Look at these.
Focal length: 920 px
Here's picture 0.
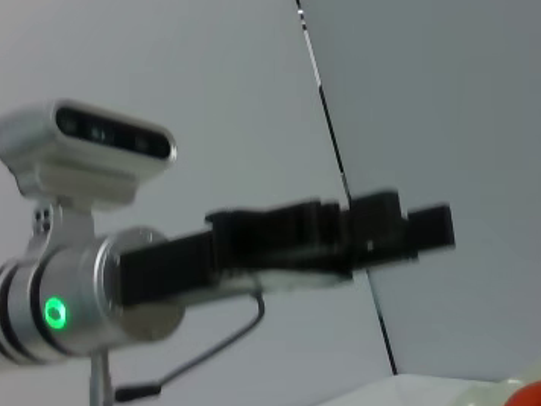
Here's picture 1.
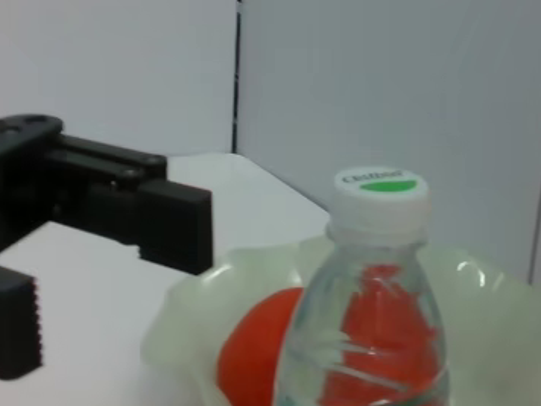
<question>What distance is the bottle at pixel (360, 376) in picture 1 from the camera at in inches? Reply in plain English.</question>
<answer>Looks like 11.3 inches.</answer>
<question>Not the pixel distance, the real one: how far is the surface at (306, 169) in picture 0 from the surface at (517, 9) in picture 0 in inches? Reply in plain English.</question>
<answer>approx 13.0 inches</answer>
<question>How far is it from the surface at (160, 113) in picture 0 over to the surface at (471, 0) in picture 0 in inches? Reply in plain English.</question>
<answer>The distance is about 13.3 inches.</answer>
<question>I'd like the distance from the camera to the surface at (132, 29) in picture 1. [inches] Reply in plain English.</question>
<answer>32.1 inches or so.</answer>
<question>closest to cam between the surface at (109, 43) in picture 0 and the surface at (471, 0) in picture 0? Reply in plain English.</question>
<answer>That would be the surface at (471, 0) in picture 0.</answer>
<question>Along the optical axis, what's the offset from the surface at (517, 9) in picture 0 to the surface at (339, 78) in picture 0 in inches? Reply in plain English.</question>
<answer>Roughly 9.5 inches.</answer>
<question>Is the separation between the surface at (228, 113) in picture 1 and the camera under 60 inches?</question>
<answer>Yes</answer>
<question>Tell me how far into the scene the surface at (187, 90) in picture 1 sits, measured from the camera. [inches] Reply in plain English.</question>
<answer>Depth: 33.7 inches.</answer>
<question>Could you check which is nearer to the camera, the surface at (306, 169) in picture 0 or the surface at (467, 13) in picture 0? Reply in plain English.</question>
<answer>The surface at (467, 13) in picture 0 is closest.</answer>
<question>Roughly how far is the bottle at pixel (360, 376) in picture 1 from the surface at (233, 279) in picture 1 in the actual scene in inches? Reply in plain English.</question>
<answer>Best guess: 9.3 inches.</answer>
